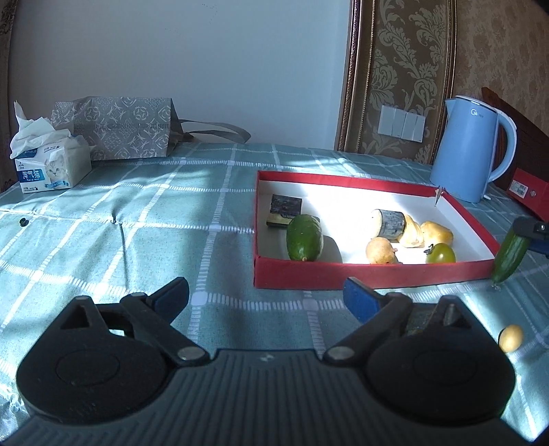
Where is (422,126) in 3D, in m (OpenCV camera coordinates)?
(0.496, -0.291, 0.670)

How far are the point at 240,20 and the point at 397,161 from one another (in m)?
0.58

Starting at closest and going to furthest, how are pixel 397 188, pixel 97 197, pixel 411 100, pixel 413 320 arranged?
pixel 413 320
pixel 97 197
pixel 397 188
pixel 411 100

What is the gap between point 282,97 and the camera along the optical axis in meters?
0.66

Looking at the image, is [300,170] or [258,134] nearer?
[300,170]

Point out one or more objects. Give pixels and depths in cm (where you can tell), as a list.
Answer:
- small yellow fruit (510, 338)
- green tomato (441, 255): 21.3 cm
- tissue pack (51, 167): 29.9 cm
- blue kettle (471, 148): 41.2 cm
- red carton (530, 191)
- small potato (380, 250): 22.3 cm

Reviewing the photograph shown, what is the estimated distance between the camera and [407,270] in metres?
0.20

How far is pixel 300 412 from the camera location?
41mm

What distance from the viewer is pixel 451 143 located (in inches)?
17.61

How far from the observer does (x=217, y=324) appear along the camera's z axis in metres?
0.17

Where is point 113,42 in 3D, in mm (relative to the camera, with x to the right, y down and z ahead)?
(-475, -541, 542)

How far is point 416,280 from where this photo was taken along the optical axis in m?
0.20

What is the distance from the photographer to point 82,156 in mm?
359

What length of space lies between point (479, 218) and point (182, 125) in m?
0.66

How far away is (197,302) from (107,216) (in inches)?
7.05

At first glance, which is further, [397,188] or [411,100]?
[411,100]

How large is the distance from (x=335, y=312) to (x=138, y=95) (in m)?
0.76

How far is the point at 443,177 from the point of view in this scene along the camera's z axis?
475 mm
